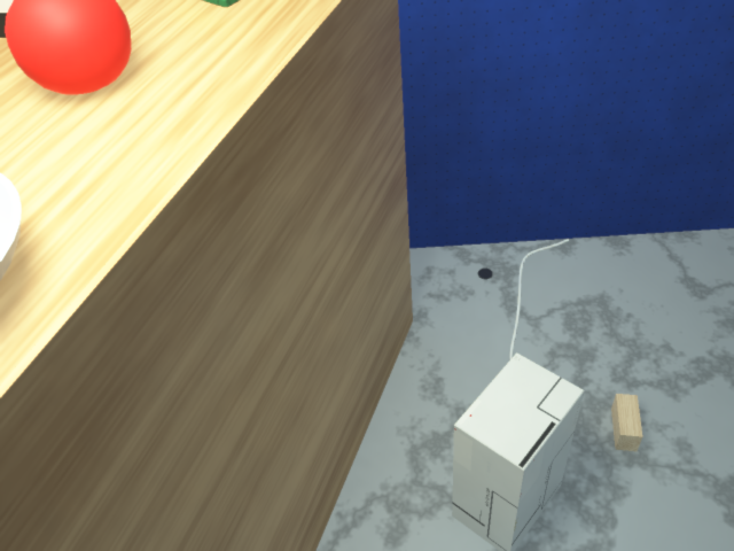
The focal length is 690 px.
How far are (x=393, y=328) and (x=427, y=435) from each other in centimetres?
11.7

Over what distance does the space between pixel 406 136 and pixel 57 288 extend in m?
0.782

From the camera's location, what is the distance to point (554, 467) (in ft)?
1.964

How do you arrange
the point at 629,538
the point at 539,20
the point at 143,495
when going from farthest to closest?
1. the point at 539,20
2. the point at 629,538
3. the point at 143,495

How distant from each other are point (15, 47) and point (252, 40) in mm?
130

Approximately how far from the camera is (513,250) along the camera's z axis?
894 millimetres

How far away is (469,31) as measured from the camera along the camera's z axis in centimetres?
89.8

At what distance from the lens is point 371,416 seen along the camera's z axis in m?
0.729

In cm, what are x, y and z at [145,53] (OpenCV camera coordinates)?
(-13.3, -13.3, 41.6)

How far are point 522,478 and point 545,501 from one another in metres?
0.139

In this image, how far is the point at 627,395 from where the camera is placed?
698 mm

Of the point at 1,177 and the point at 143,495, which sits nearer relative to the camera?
the point at 1,177

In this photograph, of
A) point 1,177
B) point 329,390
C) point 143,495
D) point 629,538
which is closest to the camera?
point 1,177

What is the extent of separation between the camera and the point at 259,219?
40.1 cm

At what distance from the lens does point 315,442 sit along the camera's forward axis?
577 mm

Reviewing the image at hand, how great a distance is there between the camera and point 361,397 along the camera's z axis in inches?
26.84

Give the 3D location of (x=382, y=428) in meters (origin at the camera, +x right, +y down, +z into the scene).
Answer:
(0.016, 0.160, 0.725)

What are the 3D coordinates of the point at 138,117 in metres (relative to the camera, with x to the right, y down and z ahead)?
(-0.121, -0.083, 0.366)

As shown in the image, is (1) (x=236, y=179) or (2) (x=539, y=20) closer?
(1) (x=236, y=179)

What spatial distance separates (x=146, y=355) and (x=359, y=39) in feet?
0.920

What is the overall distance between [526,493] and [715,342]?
350mm

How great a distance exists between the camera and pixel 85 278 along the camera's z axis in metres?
0.282
